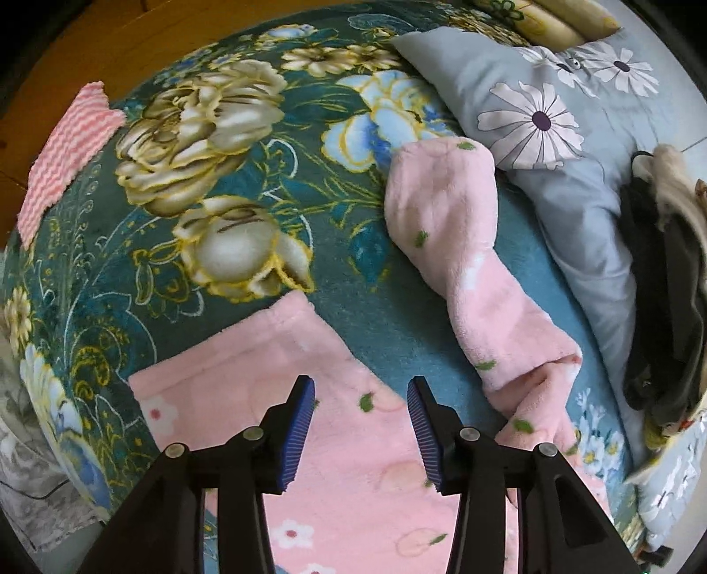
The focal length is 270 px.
> Work out how far the pink fleece garment seen at 353,463 is from the camera's viewpoint. (in millimetres)
Roughly 182 mm
> Which is at a greater distance from the camera, the grey-blue pillow seen at 543,118 or pixel 450,422?
The grey-blue pillow seen at 543,118
> The teal floral blanket seen at 185,186 is how far from the camera in millimetres?
Roughly 198 mm
> Can you tell how far pixel 339,307 is from the camera in millimetres?
Roughly 204 mm
> More than 400 mm between the camera and pixel 324,418? Return a boolean.
False
> Checking: how far is pixel 126,337 from my camera right now in millimetres?
Roughly 178 mm
> Using depth, how far is the teal floral blanket seen at 185,186 from the pink fleece garment seen at 353,463 in millimetres?
Roughly 280 mm
